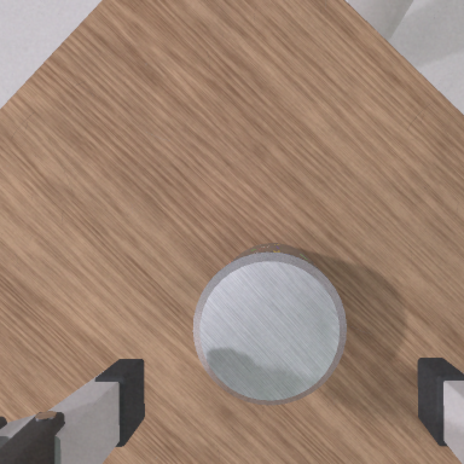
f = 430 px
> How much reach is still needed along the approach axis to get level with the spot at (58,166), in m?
Approx. 0.159 m
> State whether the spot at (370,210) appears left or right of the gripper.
Right
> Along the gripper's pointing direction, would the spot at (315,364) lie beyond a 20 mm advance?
Yes
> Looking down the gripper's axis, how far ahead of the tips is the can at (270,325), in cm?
Approx. 5.1 cm
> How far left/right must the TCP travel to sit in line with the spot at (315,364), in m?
Right: 0.017 m
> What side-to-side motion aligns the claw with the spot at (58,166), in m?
Left: 0.160 m
